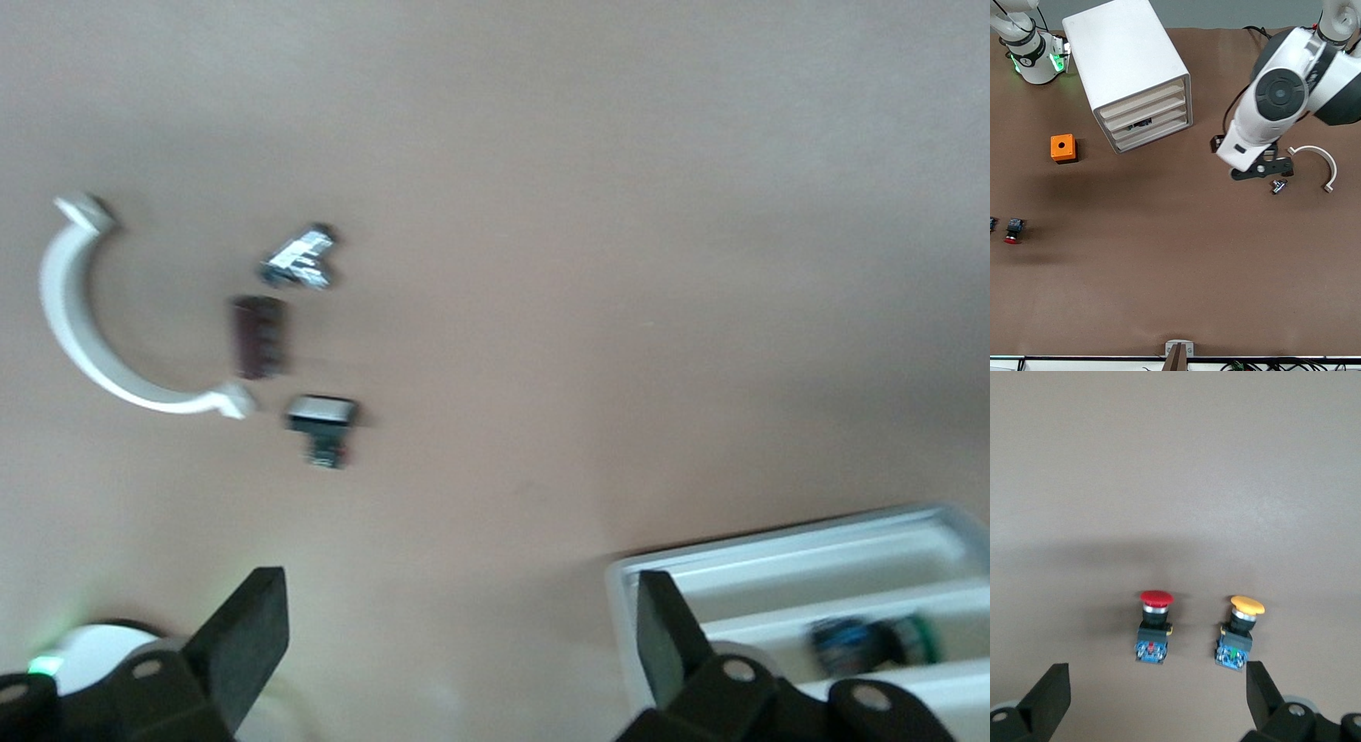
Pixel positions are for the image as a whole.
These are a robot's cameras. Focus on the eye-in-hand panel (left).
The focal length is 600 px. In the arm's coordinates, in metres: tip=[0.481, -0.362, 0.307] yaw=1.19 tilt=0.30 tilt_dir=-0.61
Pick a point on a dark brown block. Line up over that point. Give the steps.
Dark brown block: pixel (260, 334)
Going straight down, the gripper lands at: (513, 303)
Offset right in the picture ≈ -0.192 m
Offset up in the picture ≈ -0.018 m
Picture right, in the arm's axes = (cos(yaw), sin(yaw)) = (cos(1.19), sin(1.19)) = (0.372, 0.928)
Picture up, in the arm's axes = (-sin(yaw), cos(yaw)) = (-0.928, 0.372)
Move = offset right × picture right + offset up × picture up = -0.192 × (0.372, 0.928) + (-0.018) × (-0.928, 0.372) = (-0.055, -0.185) m
Goal = tip + move = (0.481, -0.362) + (-0.055, -0.185) = (0.426, -0.547) m
Distance to move = √((-0.055)² + (-0.185)²) = 0.193 m
Lined up to begin with (within 0.02 m)? 0.193 ≥ 0.02, so no
